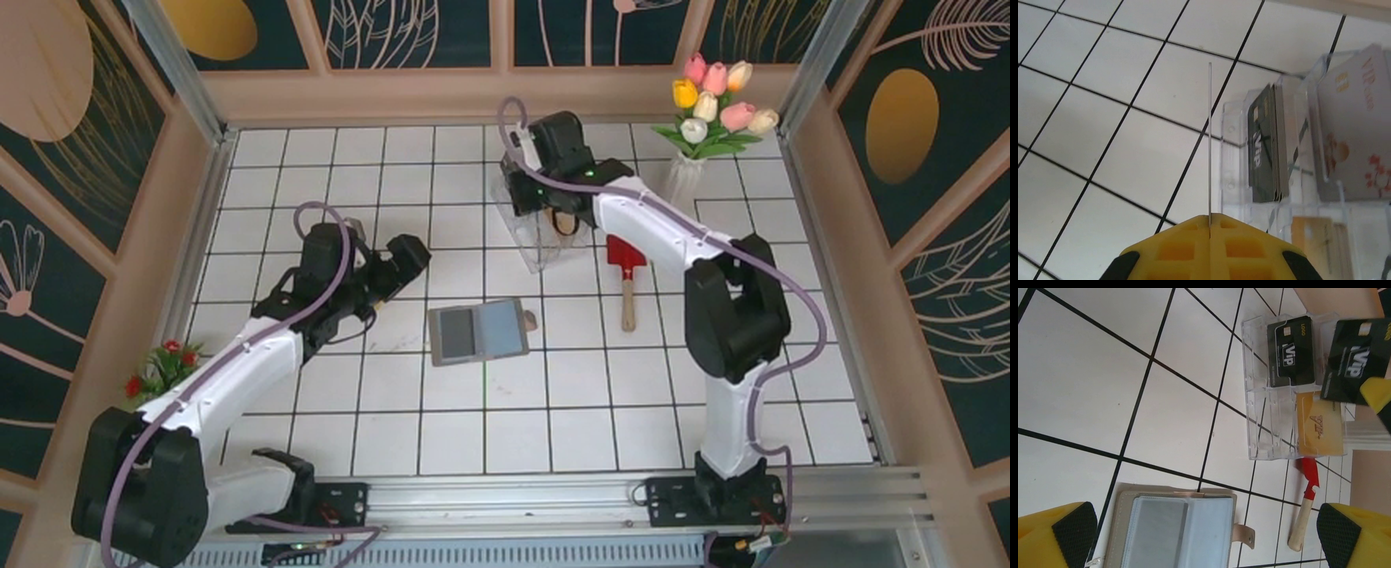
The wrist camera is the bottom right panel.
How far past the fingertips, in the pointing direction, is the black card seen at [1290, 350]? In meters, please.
approx. 0.260 meters
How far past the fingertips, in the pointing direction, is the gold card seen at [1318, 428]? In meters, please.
approx. 0.218 meters
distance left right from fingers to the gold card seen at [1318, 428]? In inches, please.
right by 6.2 inches
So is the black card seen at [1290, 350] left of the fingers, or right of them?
right
